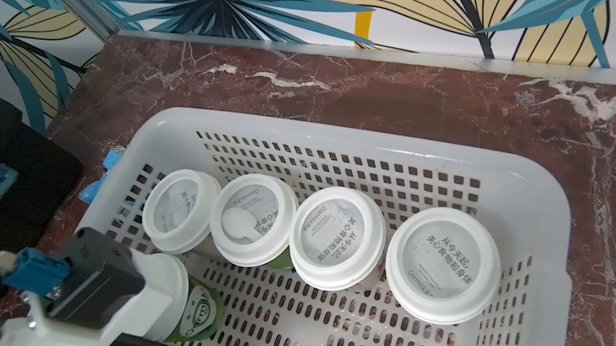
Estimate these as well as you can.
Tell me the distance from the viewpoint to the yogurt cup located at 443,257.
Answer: Somewhere near 22.3 cm.
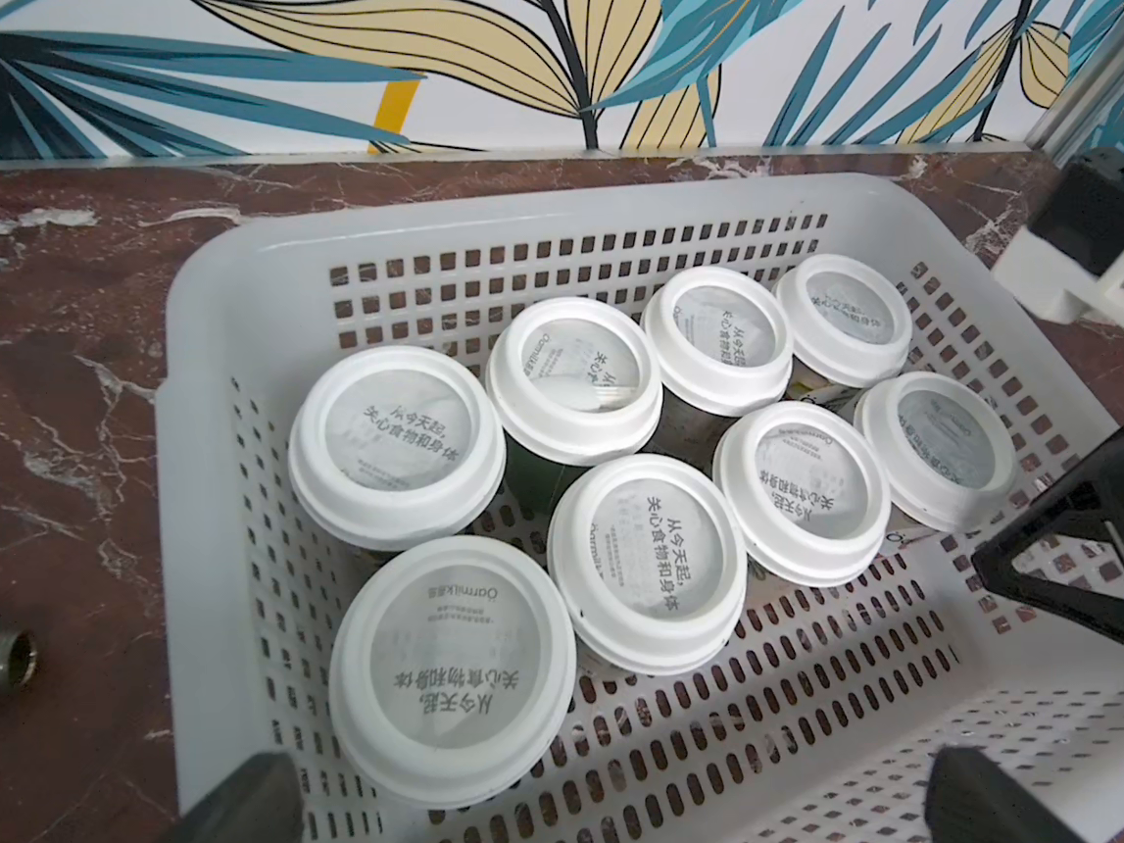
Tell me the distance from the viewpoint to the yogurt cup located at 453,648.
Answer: Somewhere near 20.1 cm.
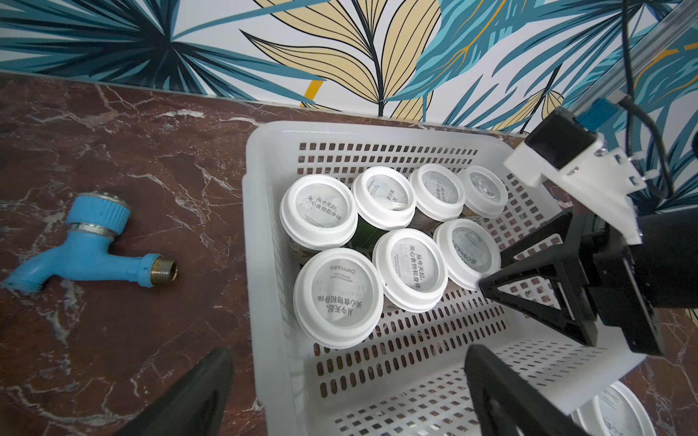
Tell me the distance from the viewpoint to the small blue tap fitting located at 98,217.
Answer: Somewhere near 21.1 cm.
